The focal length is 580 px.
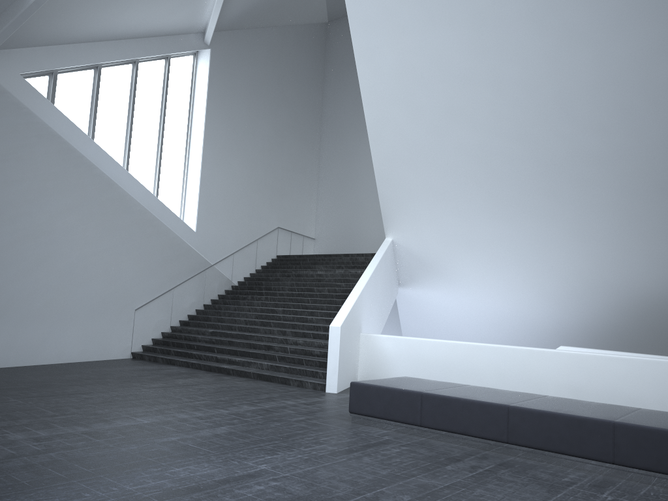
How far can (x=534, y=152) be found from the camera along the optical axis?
37.3 feet

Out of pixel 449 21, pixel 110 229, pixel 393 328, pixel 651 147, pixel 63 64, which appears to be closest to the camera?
pixel 651 147

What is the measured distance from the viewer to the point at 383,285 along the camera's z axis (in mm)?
15518

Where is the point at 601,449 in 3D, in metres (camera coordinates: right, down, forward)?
(2.81, 2.08, 6.07)

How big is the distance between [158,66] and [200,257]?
580 cm

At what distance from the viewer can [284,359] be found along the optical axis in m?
12.8

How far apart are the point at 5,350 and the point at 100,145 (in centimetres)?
573

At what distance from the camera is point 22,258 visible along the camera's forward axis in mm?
12236

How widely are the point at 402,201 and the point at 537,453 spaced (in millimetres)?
9362

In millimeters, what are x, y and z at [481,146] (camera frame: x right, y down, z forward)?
(3080, -2179, 12114)

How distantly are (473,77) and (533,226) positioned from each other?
3.76 metres

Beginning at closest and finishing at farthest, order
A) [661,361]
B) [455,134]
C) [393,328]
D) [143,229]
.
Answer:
[661,361]
[455,134]
[143,229]
[393,328]

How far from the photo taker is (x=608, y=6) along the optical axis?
28.2ft

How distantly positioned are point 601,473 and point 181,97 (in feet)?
51.8

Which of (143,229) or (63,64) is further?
(143,229)

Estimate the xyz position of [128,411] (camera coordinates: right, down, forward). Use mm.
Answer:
(-2826, 2224, 7968)

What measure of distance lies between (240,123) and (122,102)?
4972 mm

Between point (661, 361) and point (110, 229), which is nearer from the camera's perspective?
point (661, 361)

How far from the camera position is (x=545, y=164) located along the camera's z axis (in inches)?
450

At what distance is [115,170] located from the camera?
48.1 ft

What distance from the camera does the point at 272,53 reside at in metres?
22.0

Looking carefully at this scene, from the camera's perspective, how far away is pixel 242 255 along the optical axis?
20.2 meters

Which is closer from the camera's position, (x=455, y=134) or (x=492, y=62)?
(x=492, y=62)
